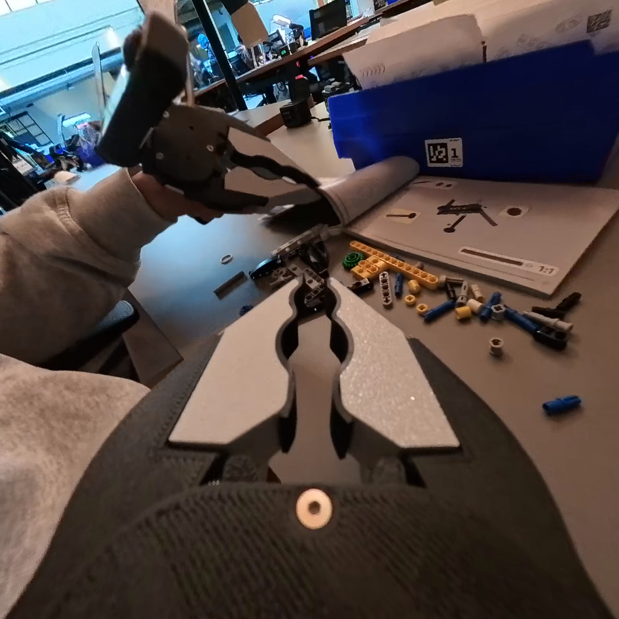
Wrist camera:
Input: What's the depth to the yellow assembly near (x=391, y=264)? Answer in a sentence.
Output: I'd say 0.247 m.
Input: Quick one: depth of the curled page near (x=368, y=186)? Answer in a sentence.
Output: That's 0.314 m.
Input: Tell me if point (x=246, y=238) is beyond 0.7 m from the camera. Answer yes or no.
Output: no
Input: Let me know the depth of point (x=131, y=165). Tell me briefly.
Output: Close to 0.245 m.
Input: Find the real distance, not the image one, between the curled page near (x=368, y=186) and the booklet near (x=497, y=227). Tell me briefly.
Output: 0.136 m or so.
Input: How far away does the booklet near (x=497, y=227) sit from the point where this was shot? Answer in a sentence.
Output: The booklet near (x=497, y=227) sits about 0.238 m away.
